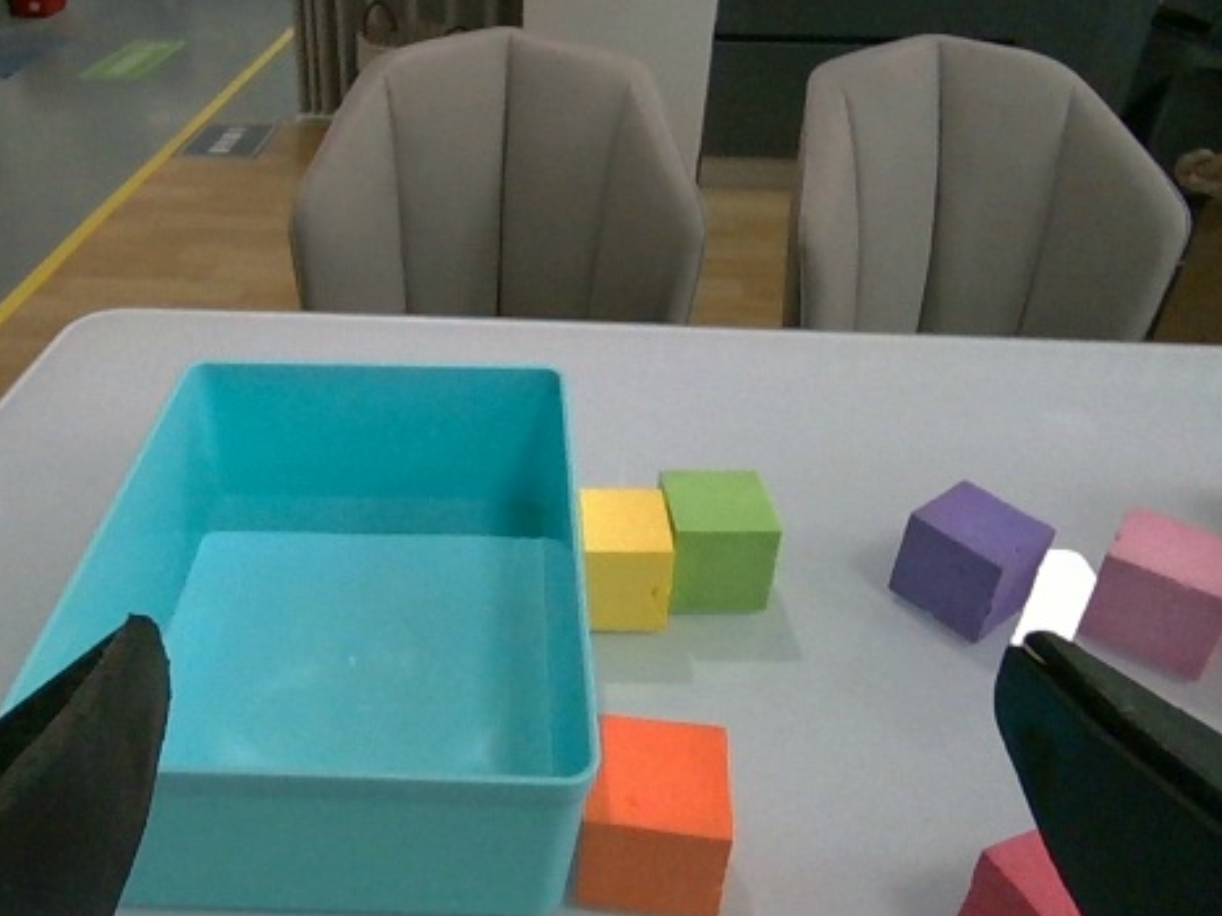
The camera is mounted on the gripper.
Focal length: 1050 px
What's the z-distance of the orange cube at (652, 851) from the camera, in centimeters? Roughly 41.9 centimeters.
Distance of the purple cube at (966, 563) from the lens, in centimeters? Roughly 57.1 centimeters.
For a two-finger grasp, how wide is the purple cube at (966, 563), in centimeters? About 7.5 centimeters.
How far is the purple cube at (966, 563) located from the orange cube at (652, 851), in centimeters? Estimated: 26.8 centimeters.
